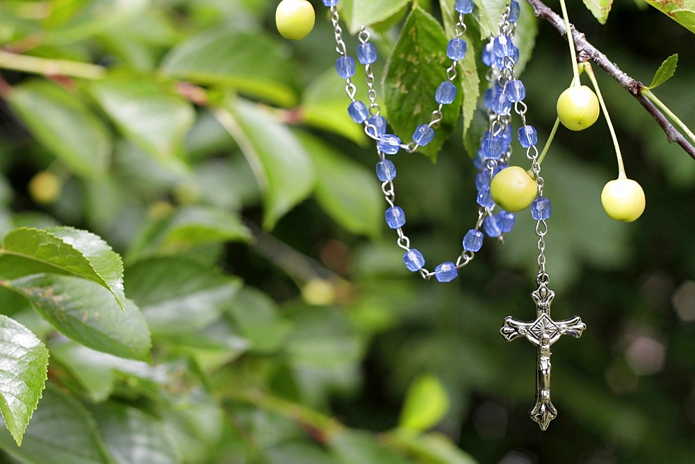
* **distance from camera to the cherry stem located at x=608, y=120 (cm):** 30
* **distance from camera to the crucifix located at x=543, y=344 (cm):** 34
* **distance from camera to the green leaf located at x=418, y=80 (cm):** 34
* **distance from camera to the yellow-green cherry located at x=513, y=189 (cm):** 32
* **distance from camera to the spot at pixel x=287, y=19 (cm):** 32
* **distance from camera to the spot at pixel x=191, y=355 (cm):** 44
